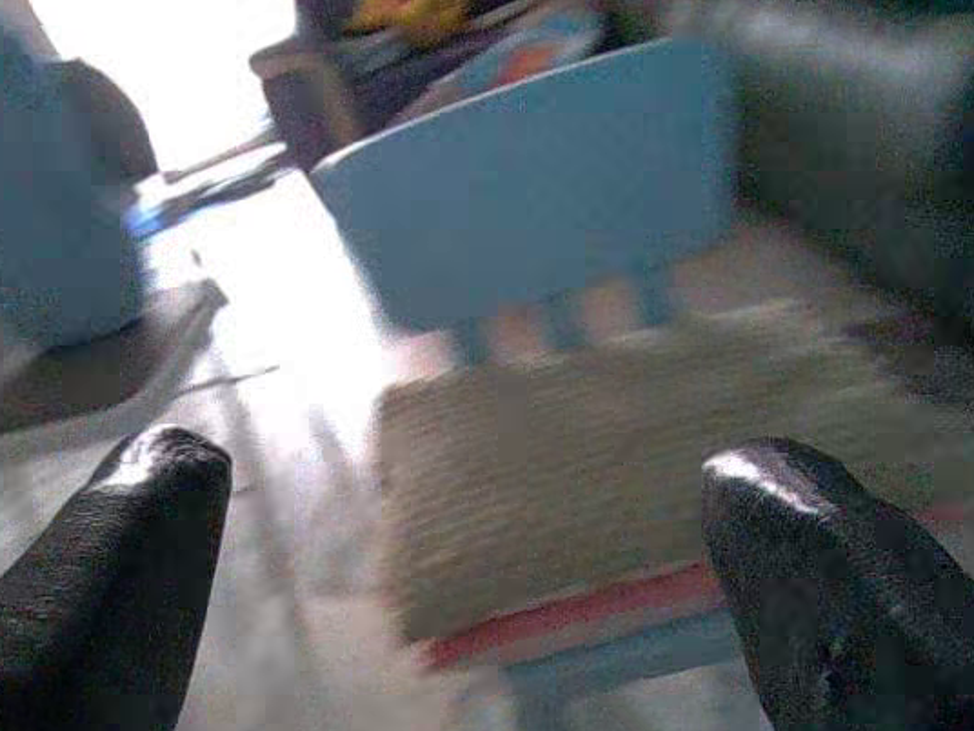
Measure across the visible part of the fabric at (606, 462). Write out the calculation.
Real size ≈ 43.1 cm
Opposite edges: (385, 521), (894, 386)
Size in pixels = sqrt((894 - 385)^2 + (521 - 386)^2) = 527 px
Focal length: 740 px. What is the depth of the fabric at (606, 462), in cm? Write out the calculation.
Depth = focal length * real size / size in pixels = 740 * 43.1 / 527 = 60.5 cm
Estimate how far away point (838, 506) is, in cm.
7.7
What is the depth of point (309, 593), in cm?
115.1
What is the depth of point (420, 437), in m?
0.69
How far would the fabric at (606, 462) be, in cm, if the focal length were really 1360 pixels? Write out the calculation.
Depth = focal length * real size / size in pixels = 1360 * 43.1 / 527 = 111.2 cm
